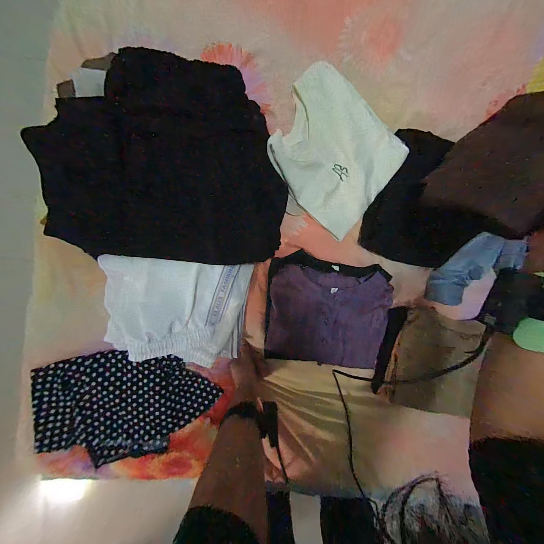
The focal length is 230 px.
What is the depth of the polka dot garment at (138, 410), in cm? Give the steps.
Edges: (33, 430), (224, 389)
Actual size ≈ 41.0 cm
Size in the image = sqrt((224 - 33)^2 + (430 - 389)^2) = 195 px
Depth = focal length * actual size / size in the image = 230 * 41.0 / 195 = 48.4 cm
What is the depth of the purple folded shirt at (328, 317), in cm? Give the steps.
Edges: (268, 317), (387, 316)
Actual size ≈ 25.8 cm
Size in the image = sqrt((387 - 268)^2 + (317 - 316)^2) = 119 px
Depth = focal length * actual size / size in the image = 230 * 25.8 / 119 = 49.9 cm
